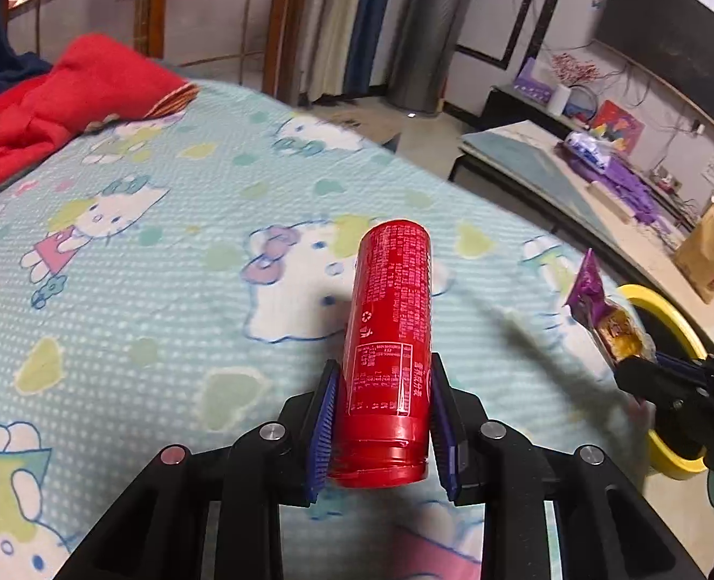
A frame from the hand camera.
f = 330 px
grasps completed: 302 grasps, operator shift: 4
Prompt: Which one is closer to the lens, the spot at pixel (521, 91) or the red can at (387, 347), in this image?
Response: the red can at (387, 347)

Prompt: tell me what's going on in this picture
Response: a gripper is holding a red container with small print over a bed covered in a light blue cartoon cat sheet, with a cluttered table and a yellow-rimmed bin off to the right.

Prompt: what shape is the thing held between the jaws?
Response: it's a long cylinder.

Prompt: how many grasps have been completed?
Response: 302 grasps have been completed.

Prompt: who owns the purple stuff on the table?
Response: can't tell from the photo.

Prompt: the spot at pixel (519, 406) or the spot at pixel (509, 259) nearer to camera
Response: the spot at pixel (519, 406)

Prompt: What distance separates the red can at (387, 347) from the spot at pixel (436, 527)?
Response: ~7.7 centimetres

